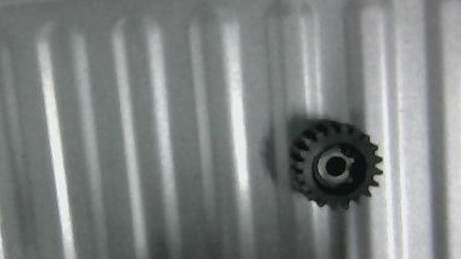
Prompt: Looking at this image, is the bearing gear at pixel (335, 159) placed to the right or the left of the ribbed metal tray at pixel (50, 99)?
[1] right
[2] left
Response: 1

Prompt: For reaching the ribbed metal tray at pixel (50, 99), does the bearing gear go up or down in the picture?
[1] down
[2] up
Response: 2

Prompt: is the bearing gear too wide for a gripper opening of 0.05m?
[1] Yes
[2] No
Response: 2

